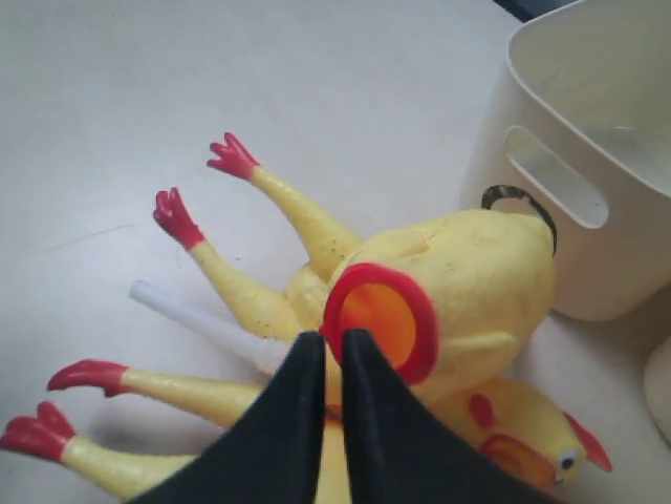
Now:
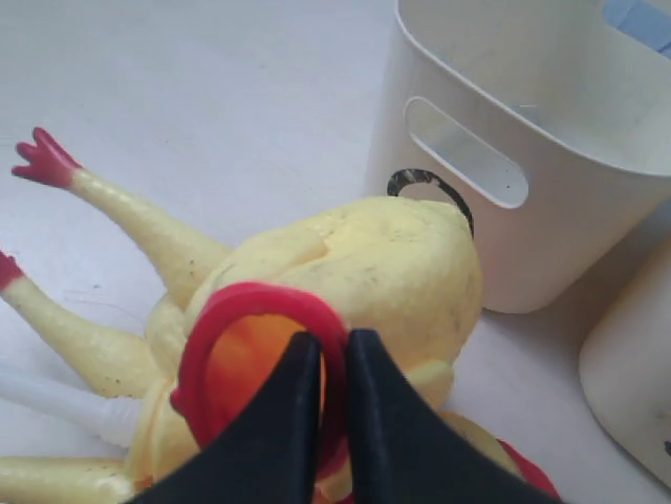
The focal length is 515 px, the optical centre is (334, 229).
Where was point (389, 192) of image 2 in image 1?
[483, 203]
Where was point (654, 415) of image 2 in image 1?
out of view
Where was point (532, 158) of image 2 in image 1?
[612, 187]
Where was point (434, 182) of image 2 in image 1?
[525, 198]
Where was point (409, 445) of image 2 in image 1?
on the gripper
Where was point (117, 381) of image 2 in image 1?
[266, 325]
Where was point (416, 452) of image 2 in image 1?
on the gripper
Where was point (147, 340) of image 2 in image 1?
[287, 299]
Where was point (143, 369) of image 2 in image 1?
[284, 319]
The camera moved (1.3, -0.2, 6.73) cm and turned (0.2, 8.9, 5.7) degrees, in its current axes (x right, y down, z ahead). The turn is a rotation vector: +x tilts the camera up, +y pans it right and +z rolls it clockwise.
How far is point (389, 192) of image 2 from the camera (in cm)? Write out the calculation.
In image 1: (483, 203)
Lens distortion: small
With the camera's turn undone = (483, 203) rotated by (-0.2, -8.9, -5.7) degrees = (396, 195)
Disparity in x = 396 - 389 = 7 px, too small to triangulate
Depth ≈ 33.6 cm
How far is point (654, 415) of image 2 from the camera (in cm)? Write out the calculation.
In image 1: out of view, so can't triangulate
Depth ≈ 25.2 cm
